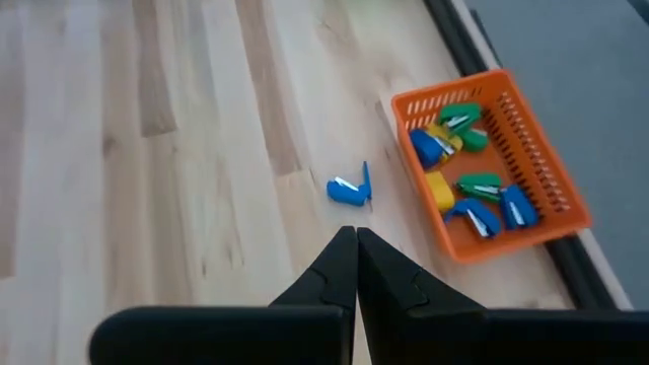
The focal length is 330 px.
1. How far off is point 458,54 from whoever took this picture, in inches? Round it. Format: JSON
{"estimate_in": 14}
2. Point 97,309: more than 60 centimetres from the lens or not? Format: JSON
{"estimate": false}
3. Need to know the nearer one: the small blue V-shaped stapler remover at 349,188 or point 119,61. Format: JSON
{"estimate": "small blue V-shaped stapler remover at 349,188"}
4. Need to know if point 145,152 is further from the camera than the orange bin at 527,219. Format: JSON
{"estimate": true}
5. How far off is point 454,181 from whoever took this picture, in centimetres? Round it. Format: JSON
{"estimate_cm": 32}
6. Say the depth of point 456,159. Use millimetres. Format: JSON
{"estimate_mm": 325}
